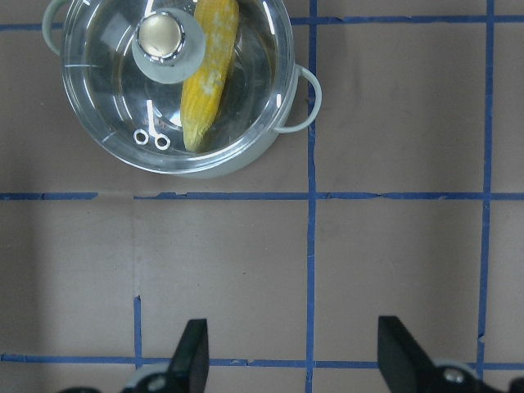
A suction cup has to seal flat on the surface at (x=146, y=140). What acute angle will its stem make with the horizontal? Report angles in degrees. 20 deg
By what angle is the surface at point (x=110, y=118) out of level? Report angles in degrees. 70 deg
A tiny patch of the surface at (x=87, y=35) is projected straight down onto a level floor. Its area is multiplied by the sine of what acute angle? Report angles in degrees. 26 deg
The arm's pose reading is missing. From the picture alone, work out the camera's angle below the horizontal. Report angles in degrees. 85 deg
